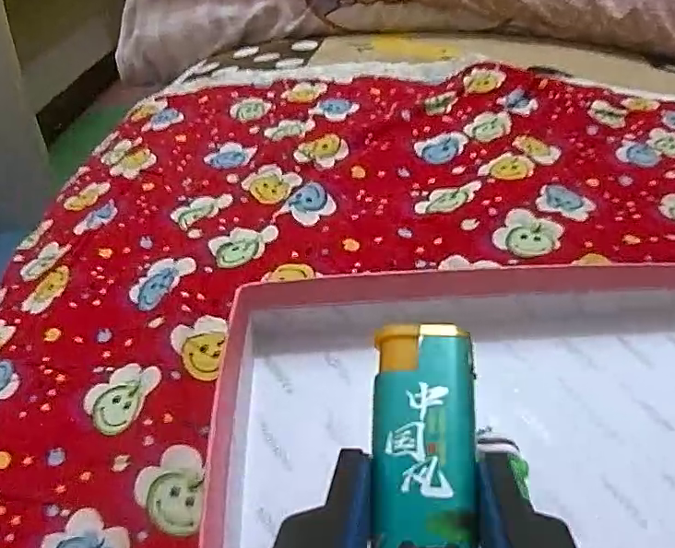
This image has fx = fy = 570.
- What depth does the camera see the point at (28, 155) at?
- Its depth is about 115.4 centimetres.
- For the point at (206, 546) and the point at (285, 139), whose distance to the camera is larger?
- The point at (285, 139) sits farther back.
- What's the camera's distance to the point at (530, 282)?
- The point at (530, 282) sits about 23.1 centimetres away.
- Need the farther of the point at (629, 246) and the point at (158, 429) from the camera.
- The point at (629, 246) is the farther one.
